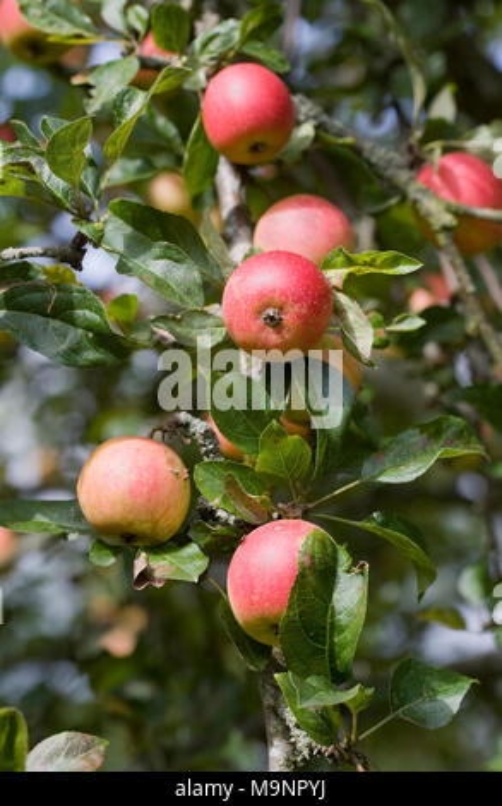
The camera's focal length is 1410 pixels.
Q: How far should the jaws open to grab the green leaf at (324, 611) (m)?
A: 0.042 meters.
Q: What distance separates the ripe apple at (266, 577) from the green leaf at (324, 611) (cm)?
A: 3.7 centimeters.
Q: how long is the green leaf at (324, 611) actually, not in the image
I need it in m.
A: 0.076 meters.
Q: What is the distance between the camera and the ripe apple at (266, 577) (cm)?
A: 78.0 centimeters.
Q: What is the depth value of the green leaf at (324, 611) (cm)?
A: 77.6 centimeters.
